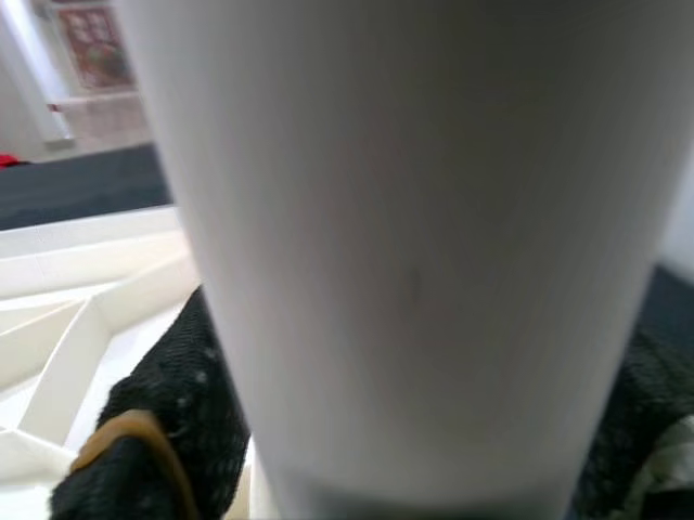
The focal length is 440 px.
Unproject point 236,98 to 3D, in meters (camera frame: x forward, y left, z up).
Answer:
(0.042, 0.011, 0.015)

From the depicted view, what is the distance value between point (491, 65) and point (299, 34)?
1.7 centimetres

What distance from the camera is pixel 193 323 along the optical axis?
6.9 centimetres

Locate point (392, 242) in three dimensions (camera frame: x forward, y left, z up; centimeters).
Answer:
(4.5, -0.4, 0.1)

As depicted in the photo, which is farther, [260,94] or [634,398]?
[634,398]

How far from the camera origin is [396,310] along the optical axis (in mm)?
49

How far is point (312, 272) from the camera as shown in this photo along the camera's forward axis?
0.159 ft

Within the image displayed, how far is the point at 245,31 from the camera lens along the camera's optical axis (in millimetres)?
39

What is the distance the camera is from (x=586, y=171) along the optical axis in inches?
1.71

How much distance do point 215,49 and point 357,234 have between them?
22 millimetres

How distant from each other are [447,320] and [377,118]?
23mm

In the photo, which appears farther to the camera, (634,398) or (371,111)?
(634,398)

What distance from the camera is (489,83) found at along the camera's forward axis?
1.49 inches

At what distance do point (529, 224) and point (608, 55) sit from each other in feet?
0.054

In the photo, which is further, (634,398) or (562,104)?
(634,398)

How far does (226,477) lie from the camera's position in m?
0.067

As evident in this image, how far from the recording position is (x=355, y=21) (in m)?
0.037

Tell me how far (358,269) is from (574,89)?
0.026 meters

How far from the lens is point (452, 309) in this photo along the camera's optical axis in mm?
48

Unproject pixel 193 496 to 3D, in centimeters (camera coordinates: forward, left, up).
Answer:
(6.2, 2.3, -3.5)

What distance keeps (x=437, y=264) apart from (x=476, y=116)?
15 millimetres
